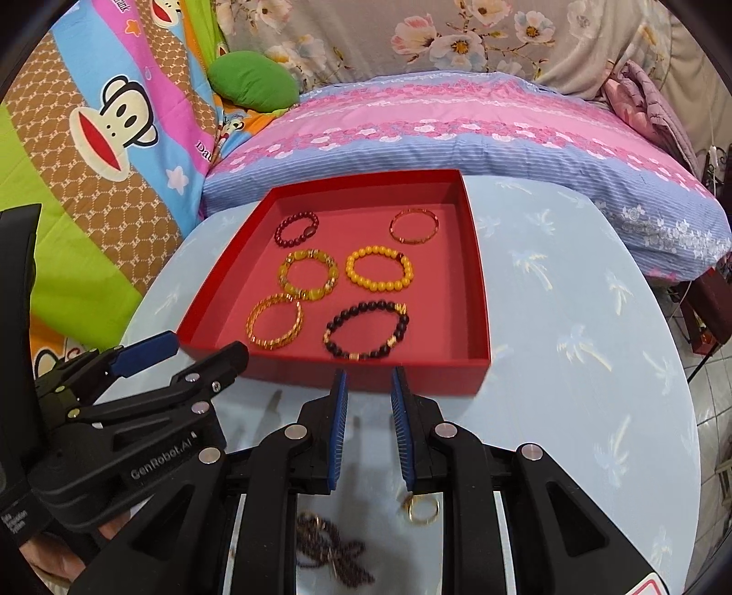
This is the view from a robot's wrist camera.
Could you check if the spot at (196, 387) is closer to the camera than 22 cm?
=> Yes
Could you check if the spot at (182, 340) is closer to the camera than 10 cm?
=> No
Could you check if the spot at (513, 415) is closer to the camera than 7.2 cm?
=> No
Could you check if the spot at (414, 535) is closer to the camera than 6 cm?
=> No
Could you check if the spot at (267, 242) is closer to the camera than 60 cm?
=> Yes
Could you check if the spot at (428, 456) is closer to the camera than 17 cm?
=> Yes
